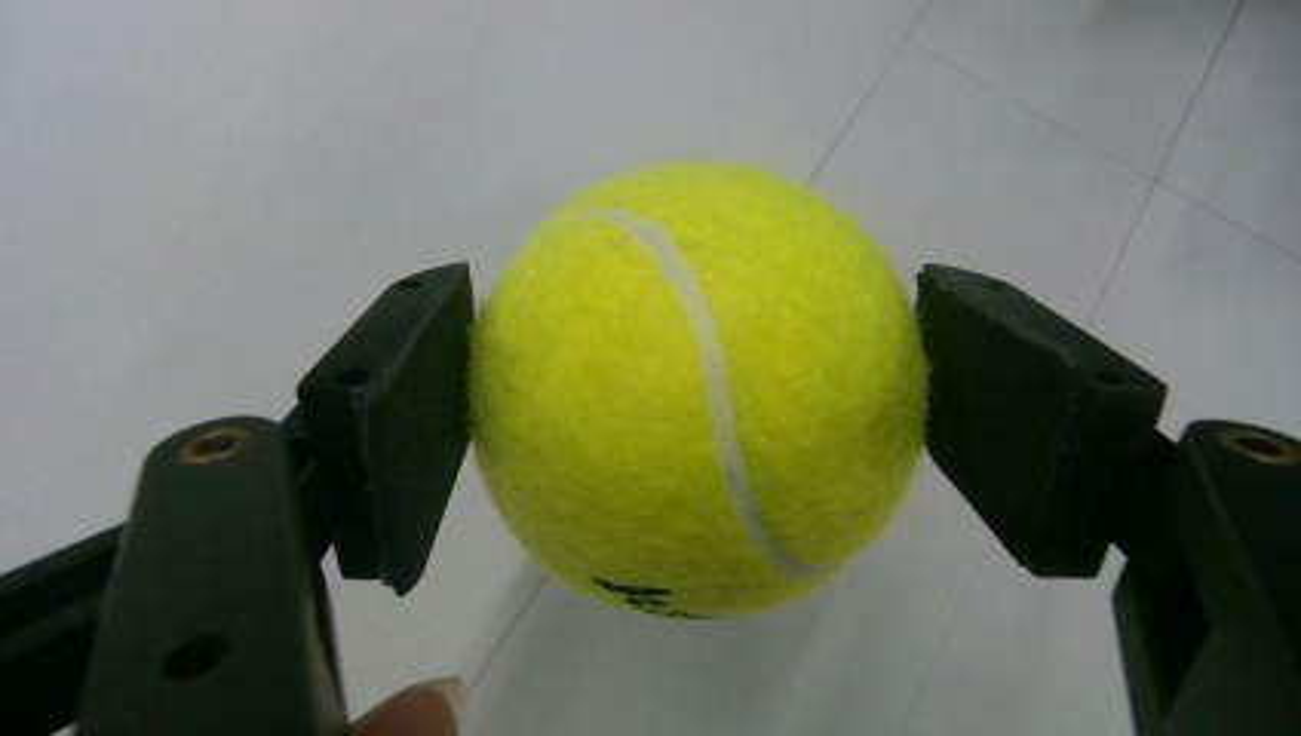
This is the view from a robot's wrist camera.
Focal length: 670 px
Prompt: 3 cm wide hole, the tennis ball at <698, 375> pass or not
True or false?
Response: False

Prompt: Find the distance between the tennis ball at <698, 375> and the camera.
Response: Close to 6.3 cm.

